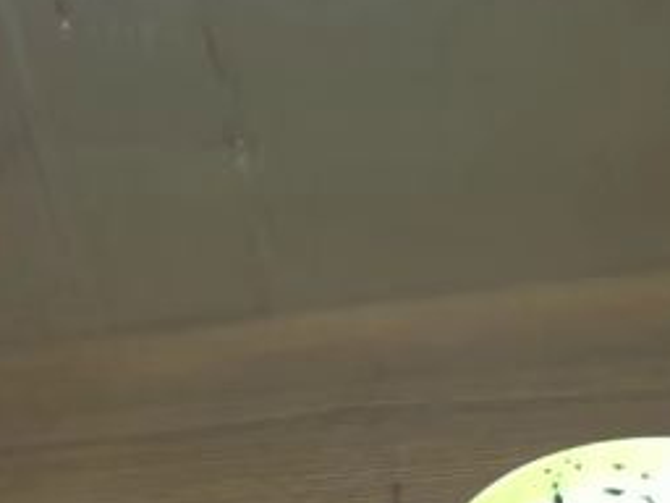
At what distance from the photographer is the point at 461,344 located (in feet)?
1.81

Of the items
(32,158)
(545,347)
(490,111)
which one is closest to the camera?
(545,347)

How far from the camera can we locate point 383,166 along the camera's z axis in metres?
0.61

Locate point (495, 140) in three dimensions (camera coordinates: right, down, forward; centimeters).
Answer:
(11.2, -7.6, 58.9)

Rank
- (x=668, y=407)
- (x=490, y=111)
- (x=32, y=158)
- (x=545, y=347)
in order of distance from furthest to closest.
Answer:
(x=32, y=158) > (x=490, y=111) > (x=545, y=347) > (x=668, y=407)

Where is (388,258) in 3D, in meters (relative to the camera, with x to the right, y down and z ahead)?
(0.041, 0.006, 0.632)

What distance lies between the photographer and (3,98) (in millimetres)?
635

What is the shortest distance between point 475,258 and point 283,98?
177 mm

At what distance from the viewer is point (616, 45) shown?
0.55 metres

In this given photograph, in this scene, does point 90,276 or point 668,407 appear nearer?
point 668,407

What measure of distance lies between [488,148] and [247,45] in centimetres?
17.8

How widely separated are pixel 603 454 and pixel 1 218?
49.2cm

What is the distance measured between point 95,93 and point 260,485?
1.050 feet

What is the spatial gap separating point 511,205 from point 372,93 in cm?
12.5

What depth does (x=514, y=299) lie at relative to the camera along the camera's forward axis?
59.7 cm

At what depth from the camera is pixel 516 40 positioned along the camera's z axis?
0.56m

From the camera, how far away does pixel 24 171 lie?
65.2cm

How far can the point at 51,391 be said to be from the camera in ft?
1.98

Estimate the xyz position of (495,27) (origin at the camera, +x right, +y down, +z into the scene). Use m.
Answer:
(0.107, -0.145, 0.563)

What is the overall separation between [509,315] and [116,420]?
268mm

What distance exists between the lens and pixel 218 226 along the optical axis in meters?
0.65

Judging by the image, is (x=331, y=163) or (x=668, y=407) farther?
(x=331, y=163)
